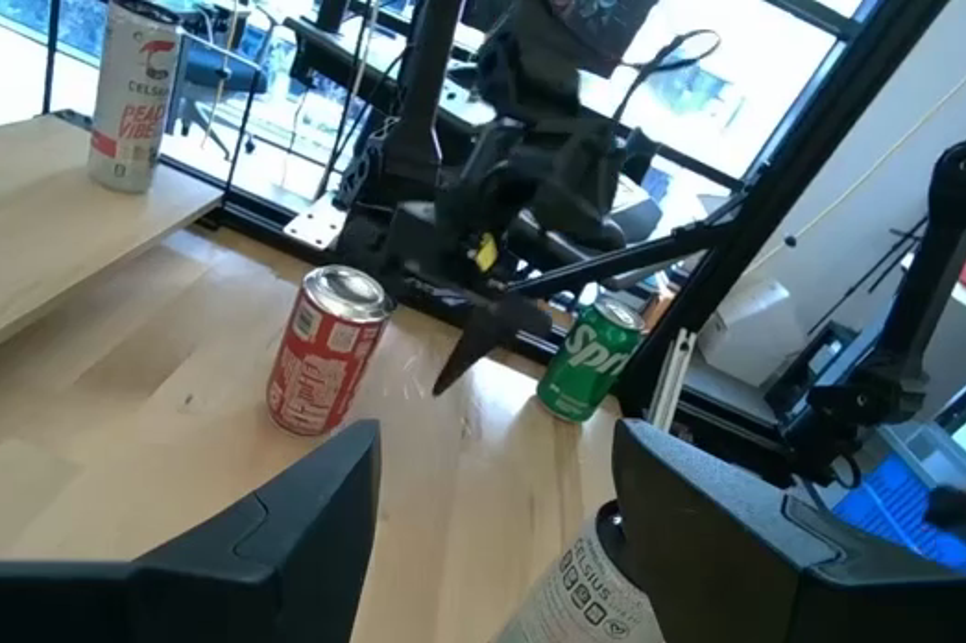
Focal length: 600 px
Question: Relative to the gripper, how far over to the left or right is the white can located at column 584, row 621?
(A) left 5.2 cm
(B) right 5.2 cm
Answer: (B)

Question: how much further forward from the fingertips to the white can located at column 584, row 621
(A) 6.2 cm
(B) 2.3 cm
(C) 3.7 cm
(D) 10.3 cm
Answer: (D)

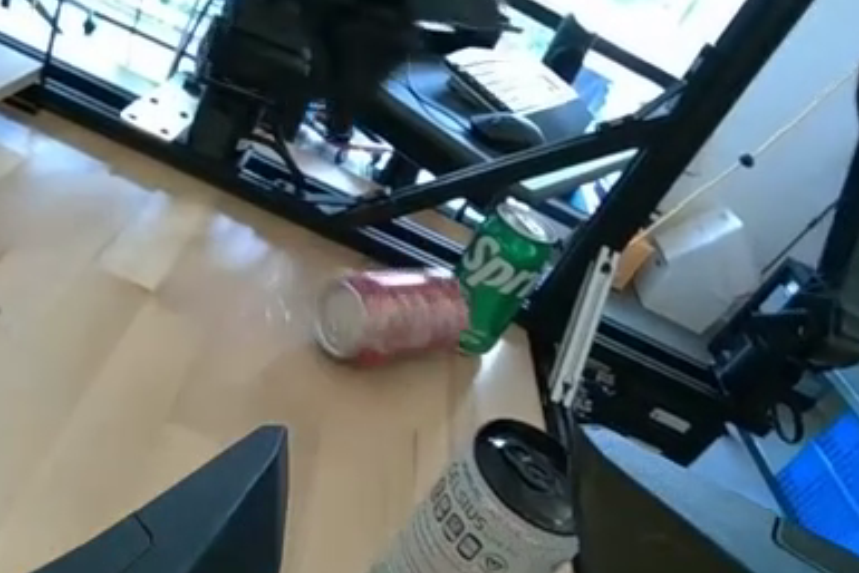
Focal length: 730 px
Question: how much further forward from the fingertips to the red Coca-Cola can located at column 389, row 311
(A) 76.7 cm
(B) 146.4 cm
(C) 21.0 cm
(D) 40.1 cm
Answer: (D)

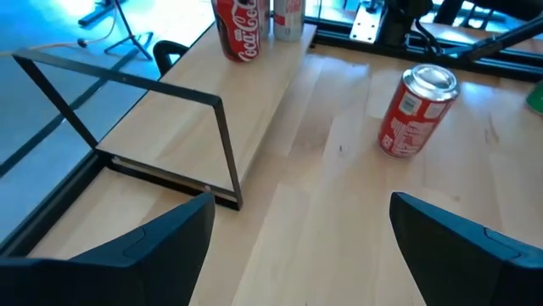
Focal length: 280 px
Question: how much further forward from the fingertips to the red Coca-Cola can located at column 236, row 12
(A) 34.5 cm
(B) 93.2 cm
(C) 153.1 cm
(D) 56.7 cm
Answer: (A)

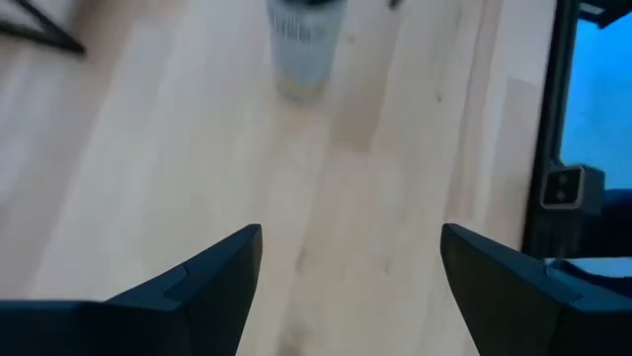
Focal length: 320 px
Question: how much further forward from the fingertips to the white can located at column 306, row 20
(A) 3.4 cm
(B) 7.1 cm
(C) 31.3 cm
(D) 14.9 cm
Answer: (D)

